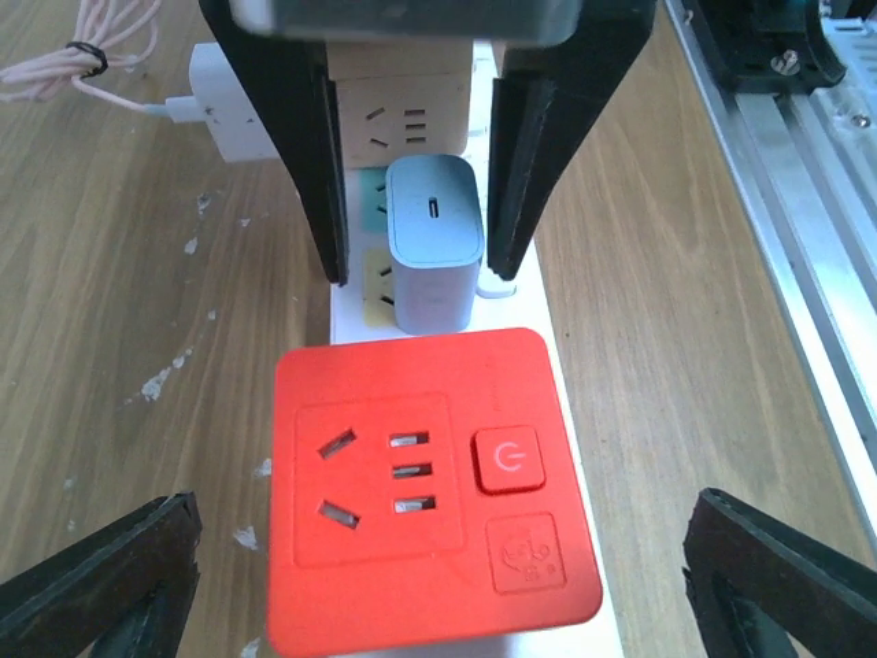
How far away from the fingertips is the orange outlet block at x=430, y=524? Looks like 3 millimeters.
